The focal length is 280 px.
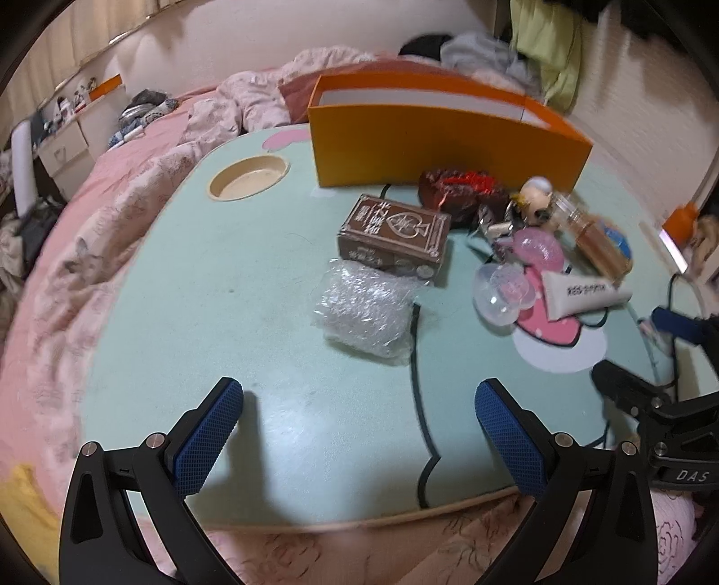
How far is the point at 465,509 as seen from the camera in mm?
85

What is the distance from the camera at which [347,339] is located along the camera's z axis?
0.114 m

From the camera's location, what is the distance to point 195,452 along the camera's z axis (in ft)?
0.218

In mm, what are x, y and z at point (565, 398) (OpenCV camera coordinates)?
(105, 49, 105)

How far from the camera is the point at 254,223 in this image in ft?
0.589

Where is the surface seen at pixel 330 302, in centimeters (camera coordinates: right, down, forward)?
(-1.1, 0.0, 10.9)

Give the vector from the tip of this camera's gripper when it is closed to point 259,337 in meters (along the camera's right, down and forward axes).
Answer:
(-0.048, -0.017, 0.000)

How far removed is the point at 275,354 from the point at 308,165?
174 mm

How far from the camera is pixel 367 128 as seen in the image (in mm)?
155

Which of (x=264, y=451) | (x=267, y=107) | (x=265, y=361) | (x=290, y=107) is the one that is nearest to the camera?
(x=264, y=451)

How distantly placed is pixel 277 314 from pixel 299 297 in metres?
0.015

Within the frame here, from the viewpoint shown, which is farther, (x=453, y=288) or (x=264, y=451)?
(x=453, y=288)

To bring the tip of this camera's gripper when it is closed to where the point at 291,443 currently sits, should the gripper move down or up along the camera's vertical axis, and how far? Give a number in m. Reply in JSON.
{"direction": "down", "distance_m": 0.024}

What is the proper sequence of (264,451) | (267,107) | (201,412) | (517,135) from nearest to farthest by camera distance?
(201,412), (264,451), (517,135), (267,107)

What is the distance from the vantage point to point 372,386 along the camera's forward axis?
116 mm

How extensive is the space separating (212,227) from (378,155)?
0.132 m

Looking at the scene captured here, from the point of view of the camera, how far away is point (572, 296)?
12.5 centimetres

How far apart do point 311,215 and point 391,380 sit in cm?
12.1

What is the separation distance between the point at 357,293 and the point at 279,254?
0.242 ft

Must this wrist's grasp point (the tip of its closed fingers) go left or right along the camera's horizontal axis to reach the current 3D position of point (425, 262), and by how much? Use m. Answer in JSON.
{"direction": "right", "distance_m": 0.033}

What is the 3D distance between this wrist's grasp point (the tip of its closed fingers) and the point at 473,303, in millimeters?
71

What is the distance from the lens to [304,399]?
11.4cm

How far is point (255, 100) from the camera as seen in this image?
1.644 ft

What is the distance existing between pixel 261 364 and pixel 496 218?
159mm

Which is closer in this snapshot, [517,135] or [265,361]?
[265,361]

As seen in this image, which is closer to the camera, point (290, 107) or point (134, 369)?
point (134, 369)

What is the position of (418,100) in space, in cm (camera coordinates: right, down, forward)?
(6.4, -21.3, 23.1)
